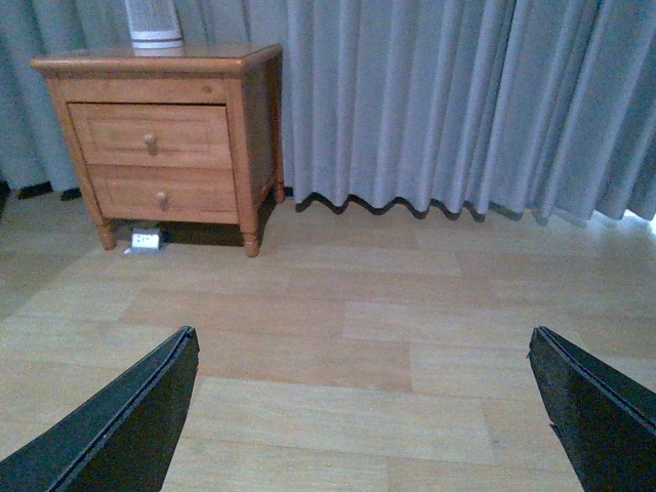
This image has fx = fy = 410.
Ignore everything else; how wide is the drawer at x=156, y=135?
Around 14.3 cm
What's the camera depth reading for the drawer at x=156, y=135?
Around 92.8 cm
